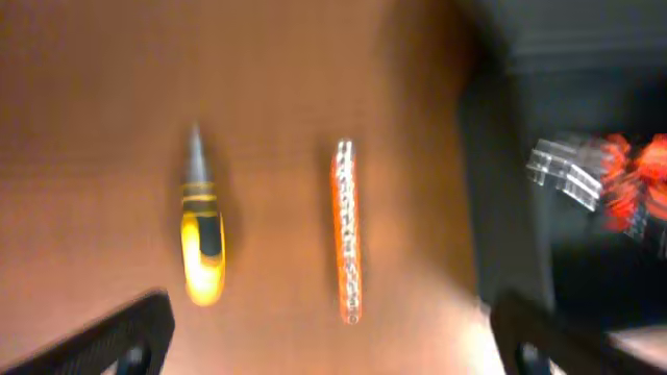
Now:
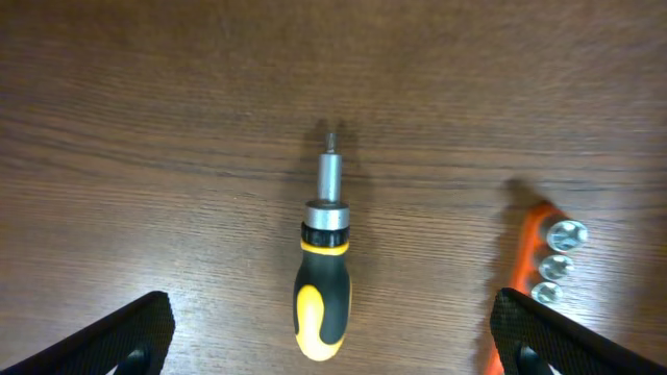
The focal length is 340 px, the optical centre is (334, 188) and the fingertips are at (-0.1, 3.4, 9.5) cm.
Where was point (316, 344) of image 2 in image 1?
[198, 269]
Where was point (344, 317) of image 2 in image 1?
[218, 245]
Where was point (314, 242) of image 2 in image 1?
[189, 193]
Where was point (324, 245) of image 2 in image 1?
[196, 193]
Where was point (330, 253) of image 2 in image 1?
[201, 198]
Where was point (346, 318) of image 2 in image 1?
[220, 247]
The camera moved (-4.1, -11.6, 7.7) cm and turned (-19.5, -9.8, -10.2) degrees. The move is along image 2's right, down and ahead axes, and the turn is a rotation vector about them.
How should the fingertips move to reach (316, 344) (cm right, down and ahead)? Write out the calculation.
Same point in image 1: (198, 269)
Lens distortion: small
Corrected for the turn = (198, 269) rotated by (19.5, 9.8, 10.2) degrees = (262, 132)
Disparity in y = 132 - 344 = -212 px
Pixels from centre = 132 - 188 = -56 px
Depth = (focal length * move down - pixels from centre * move ahead) / disparity = (340 * (-11.6) - (-56) * 7.7) / (-212) = (-3944 - (-431.2)) / (-212) = -3512.8 / (-212) = 16.6 cm
Right of the camera = (x - centre x) * depth / focal length = (316 - 334) * 16.6 / 340 = -0.9 cm
Down from the camera = (y - centre y) * depth / focal length = (344 - 188) * 16.6 / 340 = 7.6 cm
Offset = (right, down, depth) - fingertips = (-0.9, 7.6, 16.6) - (-0.1, 3.4, 9.5) = (-0.8, 4.2, 7.1) cm
If I closed now, would that point be between the fingertips? no
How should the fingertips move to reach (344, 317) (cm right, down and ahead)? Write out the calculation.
Same point in image 1: (218, 245)
Lens distortion: small
Corrected for the turn = (218, 245) rotated by (19.5, 9.8, 10.2) degrees = (282, 113)
Disparity in y = 113 - 317 = -204 px
Pixels from centre = 113 - 188 = -75 px
Depth = (focal length * move down - pixels from centre * move ahead) / disparity = (340 * (-11.6) - (-75) * 7.7) / (-204) = (-3944 - (-577.5)) / (-204) = -3366.5 / (-204) = 16.5 cm
Right of the camera = (x - centre x) * depth / focal length = (344 - 334) * 16.5 / 340 = 0.5 cm
Down from the camera = (y - centre y) * depth / focal length = (317 - 188) * 16.5 / 340 = 6.3 cm
Offset = (right, down, depth) - fingertips = (0.5, 6.3, 16.5) - (-0.1, 3.4, 9.5) = (0.6, 2.9, 7.0) cm
If I closed now, would that point be between the fingertips? no
